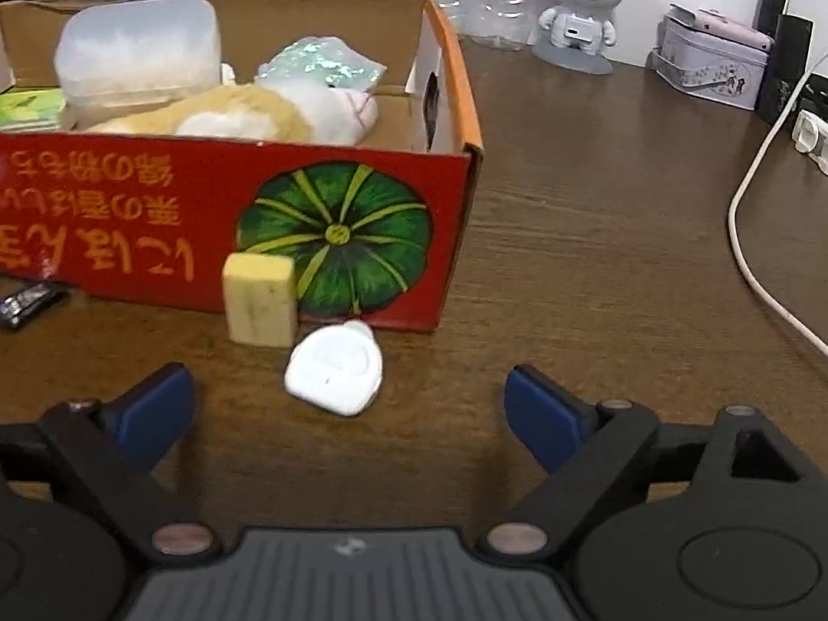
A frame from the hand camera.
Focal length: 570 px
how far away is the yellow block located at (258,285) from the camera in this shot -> I'd estimate 17.1 cm.
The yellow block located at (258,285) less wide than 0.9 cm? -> no
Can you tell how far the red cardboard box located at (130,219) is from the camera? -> Its depth is about 17.4 cm.
